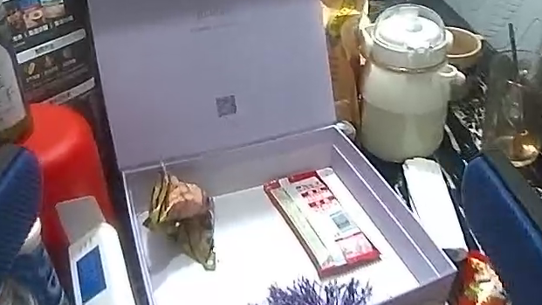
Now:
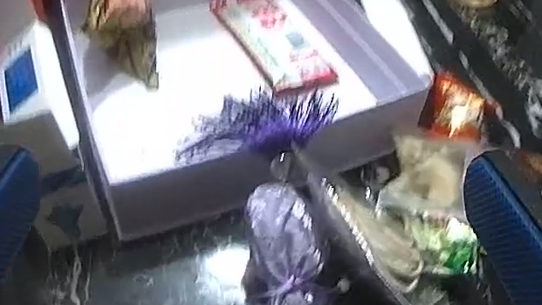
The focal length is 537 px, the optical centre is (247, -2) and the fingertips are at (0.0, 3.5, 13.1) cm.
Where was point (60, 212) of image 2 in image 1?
out of view
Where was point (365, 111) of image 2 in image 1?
[394, 298]
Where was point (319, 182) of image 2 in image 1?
out of view
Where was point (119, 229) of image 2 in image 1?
out of view
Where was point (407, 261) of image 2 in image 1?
out of view
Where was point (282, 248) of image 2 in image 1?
out of view
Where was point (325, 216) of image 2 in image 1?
out of view
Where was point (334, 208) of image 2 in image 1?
out of view
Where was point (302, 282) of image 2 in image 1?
out of view
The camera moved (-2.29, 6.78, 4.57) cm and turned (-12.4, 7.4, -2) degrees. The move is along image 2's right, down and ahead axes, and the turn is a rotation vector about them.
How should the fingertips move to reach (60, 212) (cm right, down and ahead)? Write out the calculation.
Same point in image 1: out of view, so can't triangulate
Depth ≈ 27.5 cm
Right of the camera ≈ -10.6 cm
Down from the camera ≈ 12.2 cm
Offset = (right, down, depth) − fingertips = (-10.6, 12.2, 27.5) − (0.0, 3.5, 13.1) = (-10.6, 8.7, 14.4) cm
Between the fingers? no
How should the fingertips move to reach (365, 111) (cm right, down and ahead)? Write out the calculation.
Same point in image 1: (394, 298)
Lens distortion: too large to triangulate
Depth ≈ 33.2 cm
Right of the camera ≈ 7.6 cm
Down from the camera ≈ 7.2 cm
Offset = (right, down, depth) − fingertips = (7.6, 7.2, 33.2) − (0.0, 3.5, 13.1) = (7.6, 3.7, 20.1) cm
Between the fingers? no
